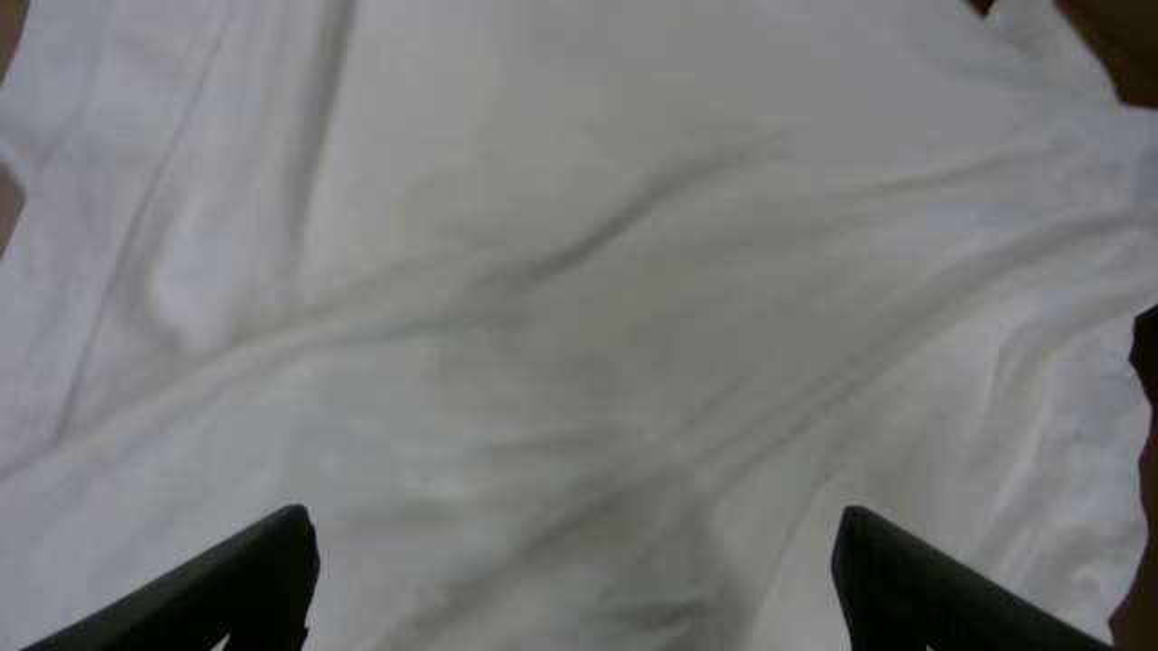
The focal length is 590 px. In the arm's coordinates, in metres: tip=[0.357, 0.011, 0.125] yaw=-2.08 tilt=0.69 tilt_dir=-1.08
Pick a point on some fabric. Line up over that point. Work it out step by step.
Fabric: pixel (576, 286)
Going straight down, the gripper lands at: (427, 452)
Gap right in the picture ≈ 0.060 m
Gap up in the picture ≈ 0.069 m
Picture right, in the arm's axes = (cos(yaw), sin(yaw)) = (cos(-2.08), sin(-2.08)) = (-0.487, -0.873)
Picture up, in the arm's axes = (-sin(yaw), cos(yaw)) = (0.873, -0.487)
Move = gap right · picture right + gap up · picture up = 0.060 · (-0.487, -0.873) + 0.069 · (0.873, -0.487) = (0.031, -0.086) m
New position = tip + move = (0.357, 0.011) + (0.031, -0.086) = (0.388, -0.075) m
Distance to move = √(0.031² + (-0.086)²) = 0.091 m
Lined up already (within 0.02 m)? 0.091 ≥ 0.02, so no
